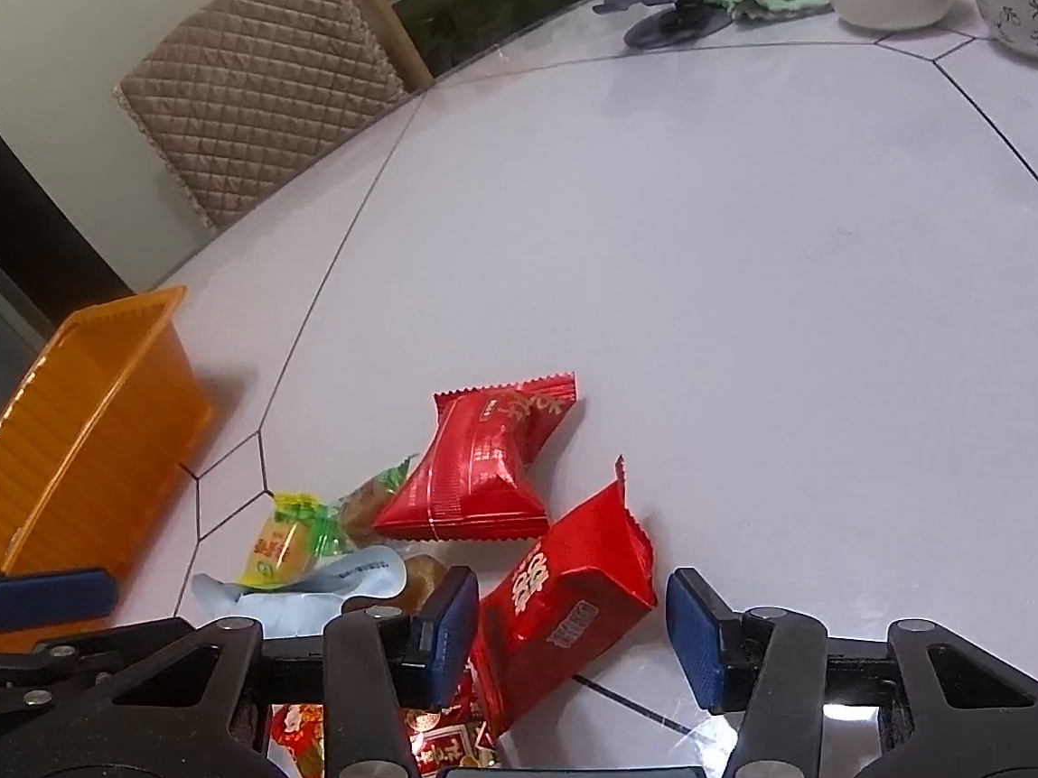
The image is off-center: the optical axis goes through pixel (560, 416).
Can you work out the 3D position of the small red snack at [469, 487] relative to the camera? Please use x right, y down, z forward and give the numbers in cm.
(-2.8, 1.9, 18.6)

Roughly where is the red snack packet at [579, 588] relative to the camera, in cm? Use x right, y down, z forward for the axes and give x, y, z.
(0.3, 3.9, 15.1)

